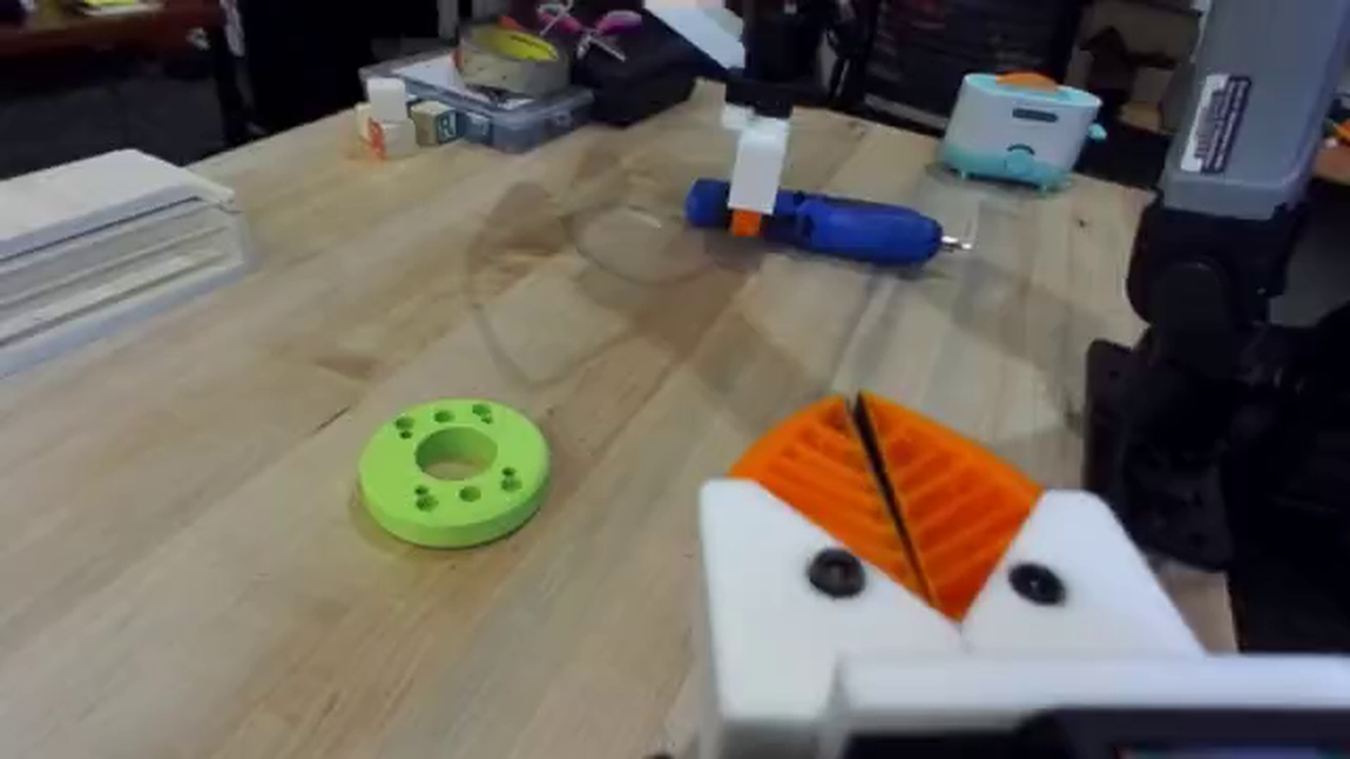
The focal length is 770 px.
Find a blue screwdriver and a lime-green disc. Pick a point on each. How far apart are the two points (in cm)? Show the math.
Blue screwdriver: pixel (874, 232), depth: about 59.2 cm
Lime-green disc: pixel (456, 454), depth: about 39.0 cm
Gap in the image plane: about 30.7 cm
Depth gap = 59.2 - 39.0 = 20.2 cm
Straight-line distance = sqrt(gap in the image plane^2 + depth gap^2) = sqrt(30.7^2 + 20.2^2) = 36.7 cm
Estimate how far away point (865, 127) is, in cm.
89.8
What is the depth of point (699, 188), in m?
0.629
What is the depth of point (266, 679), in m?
0.291
